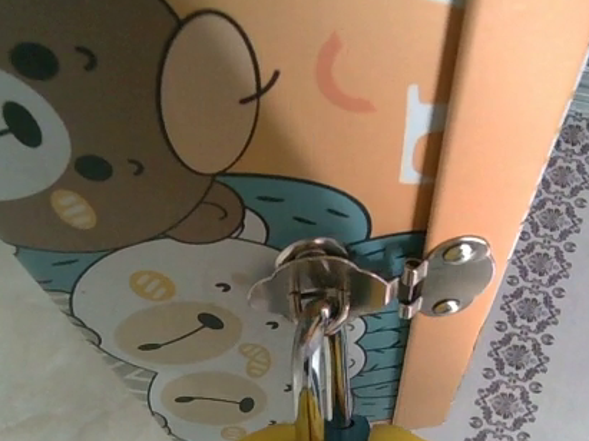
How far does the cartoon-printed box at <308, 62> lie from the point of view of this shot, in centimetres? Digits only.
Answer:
5.6
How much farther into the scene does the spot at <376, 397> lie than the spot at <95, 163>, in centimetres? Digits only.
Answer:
5.9
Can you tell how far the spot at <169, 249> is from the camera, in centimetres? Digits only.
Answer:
7.9
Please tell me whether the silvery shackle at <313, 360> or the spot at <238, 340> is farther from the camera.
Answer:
spot at <238, 340>
